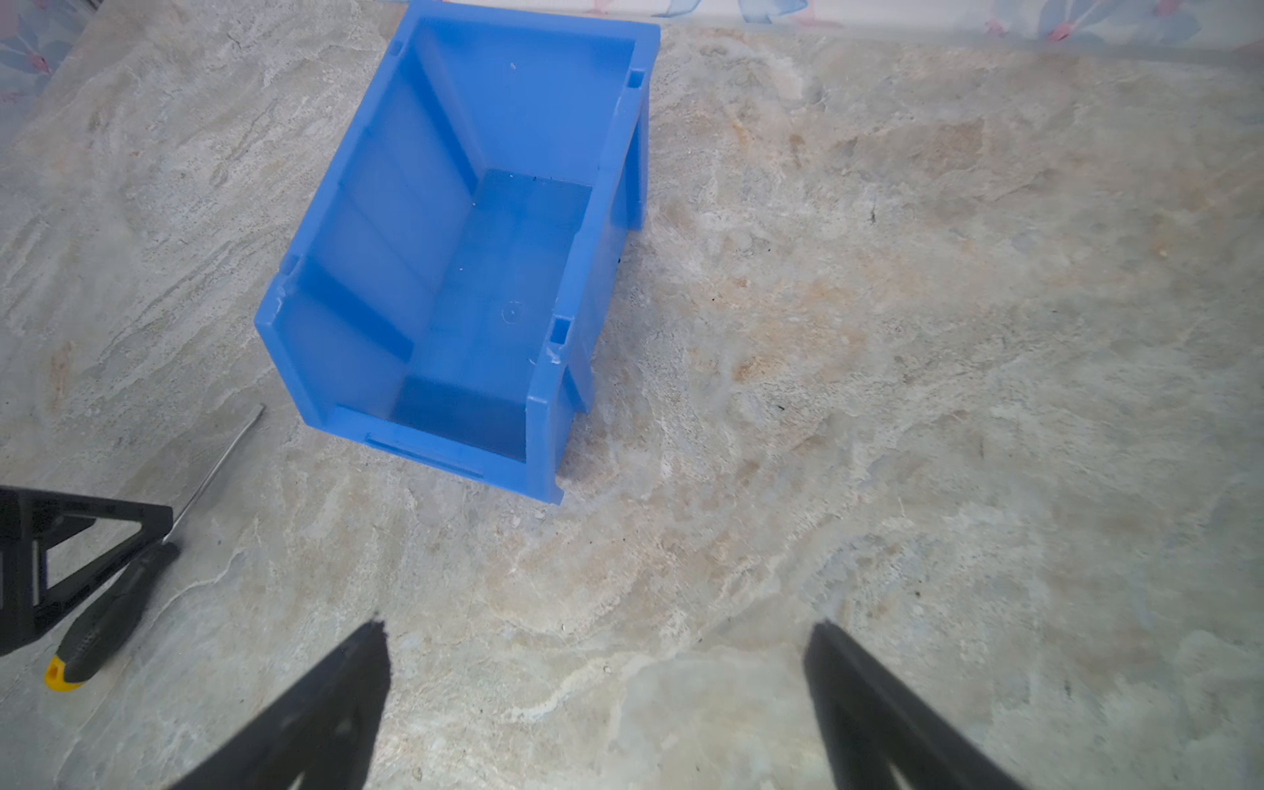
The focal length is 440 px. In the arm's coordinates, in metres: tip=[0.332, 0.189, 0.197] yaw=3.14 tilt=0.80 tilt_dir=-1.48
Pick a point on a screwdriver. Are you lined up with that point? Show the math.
Screwdriver: at (94, 637)
Where the gripper would land if it went straight down: (643, 592)
Offset right in the picture ≈ -0.331 m
Offset up in the picture ≈ -0.027 m
Picture right, in the arm's axes = (cos(yaw), sin(yaw)) = (cos(3.14), sin(3.14)) = (-1.000, 0.002)
Picture up, in the arm's axes = (-sin(yaw), cos(yaw)) = (-0.002, -1.000)
Move = offset right * picture right + offset up * picture up = -0.331 * (-1.000, 0.002) + (-0.027) * (-0.002, -1.000) = (0.331, 0.026) m
New position = tip + move = (0.332, 0.189) + (0.331, 0.026) = (0.663, 0.215) m
Distance to move = sqrt(0.331^2 + 0.026^2) = 0.332 m
Lined up (within 0.02 m)? 0.332 >= 0.02, so no
